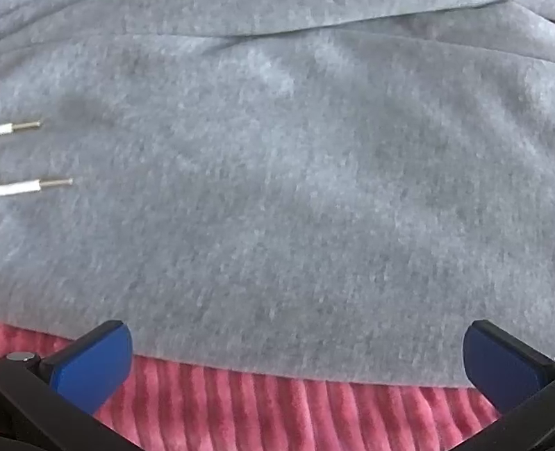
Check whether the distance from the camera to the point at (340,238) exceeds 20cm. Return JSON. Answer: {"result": true}
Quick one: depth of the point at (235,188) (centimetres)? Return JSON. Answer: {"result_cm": 29.2}
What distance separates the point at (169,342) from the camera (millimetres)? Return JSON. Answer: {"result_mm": 260}
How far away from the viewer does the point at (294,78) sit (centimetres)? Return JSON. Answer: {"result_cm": 32.5}
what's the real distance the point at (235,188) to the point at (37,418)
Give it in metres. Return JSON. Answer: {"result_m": 0.224}
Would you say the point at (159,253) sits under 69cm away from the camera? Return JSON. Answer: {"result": true}
